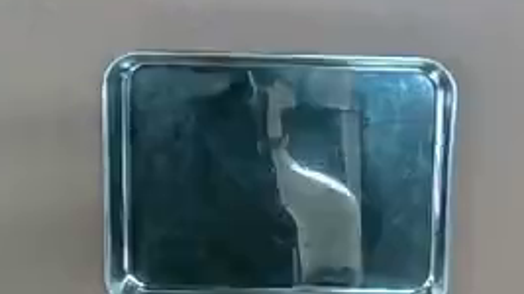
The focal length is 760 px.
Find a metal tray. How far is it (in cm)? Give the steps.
Pixel: (279, 181)
Endpoints: (106, 180), (447, 188)
Span in pixels = √((447 − 106)² + (188 − 180)²) = 341 px
Real span ≈ 26.4 cm
Distance from the camera = focal length × real span ÷ span in pixels = 760 × 26.4 ÷ 341 = 58.8 cm
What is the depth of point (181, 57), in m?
0.577
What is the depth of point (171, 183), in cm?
58.6
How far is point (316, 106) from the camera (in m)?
0.581
